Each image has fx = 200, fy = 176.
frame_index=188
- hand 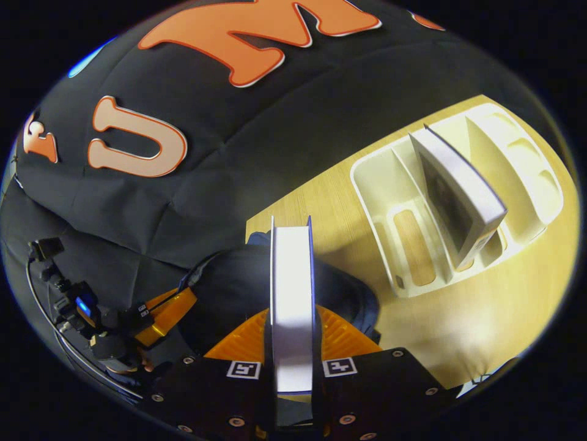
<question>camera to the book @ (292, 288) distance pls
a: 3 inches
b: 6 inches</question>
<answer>b</answer>
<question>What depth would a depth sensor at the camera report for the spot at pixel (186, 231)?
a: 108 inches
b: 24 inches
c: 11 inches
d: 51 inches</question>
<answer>b</answer>
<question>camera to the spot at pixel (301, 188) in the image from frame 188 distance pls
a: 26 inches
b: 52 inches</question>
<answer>a</answer>
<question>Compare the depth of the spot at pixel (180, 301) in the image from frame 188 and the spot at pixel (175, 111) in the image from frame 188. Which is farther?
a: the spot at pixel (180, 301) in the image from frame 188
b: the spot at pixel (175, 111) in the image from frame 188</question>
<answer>b</answer>
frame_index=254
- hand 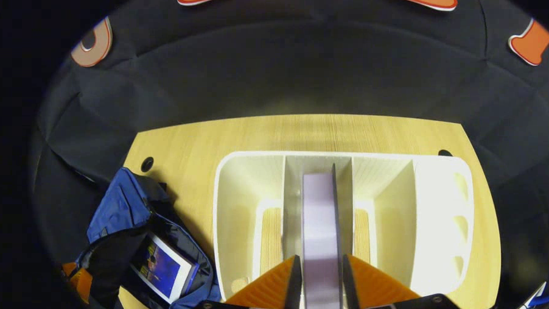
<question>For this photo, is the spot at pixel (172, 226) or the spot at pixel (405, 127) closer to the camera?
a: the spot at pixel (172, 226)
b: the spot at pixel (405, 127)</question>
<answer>a</answer>
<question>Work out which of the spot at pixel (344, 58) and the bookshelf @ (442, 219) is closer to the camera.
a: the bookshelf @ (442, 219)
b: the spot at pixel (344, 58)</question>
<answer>a</answer>
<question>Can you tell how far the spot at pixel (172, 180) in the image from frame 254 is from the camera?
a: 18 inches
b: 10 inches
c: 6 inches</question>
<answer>a</answer>
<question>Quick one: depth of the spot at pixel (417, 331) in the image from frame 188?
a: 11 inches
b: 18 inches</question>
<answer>a</answer>
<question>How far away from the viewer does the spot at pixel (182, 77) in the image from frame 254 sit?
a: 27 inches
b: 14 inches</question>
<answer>b</answer>
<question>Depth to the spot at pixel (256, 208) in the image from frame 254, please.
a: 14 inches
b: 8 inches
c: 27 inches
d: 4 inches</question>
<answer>a</answer>
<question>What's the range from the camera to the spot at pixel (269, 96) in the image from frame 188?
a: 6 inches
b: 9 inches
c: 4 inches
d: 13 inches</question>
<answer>d</answer>
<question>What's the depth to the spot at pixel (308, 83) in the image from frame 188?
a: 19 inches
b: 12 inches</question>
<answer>b</answer>
